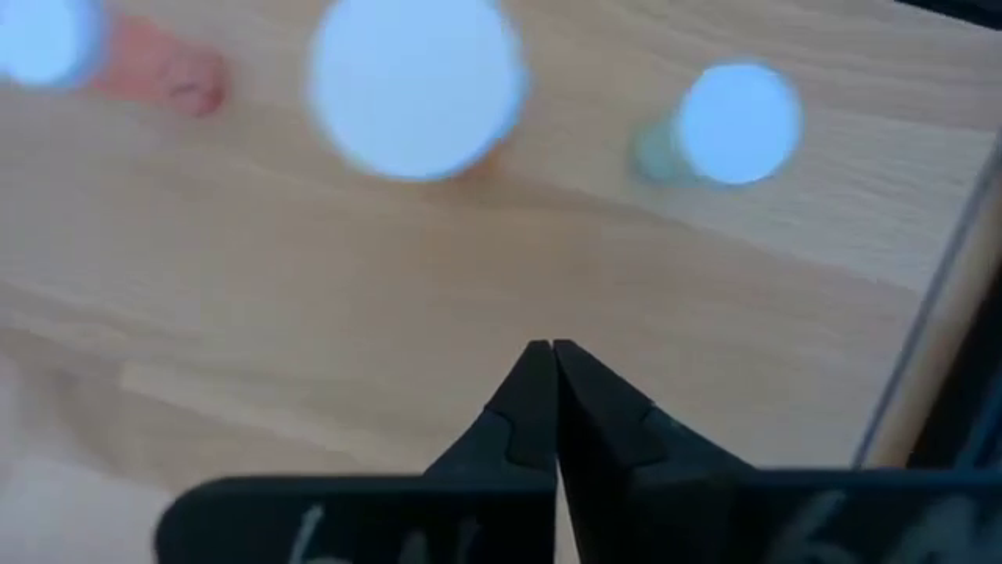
Operator: Would the wide white cap at 739,119 go between two walls 1 centimeter apart? Answer yes or no.
Robot: No
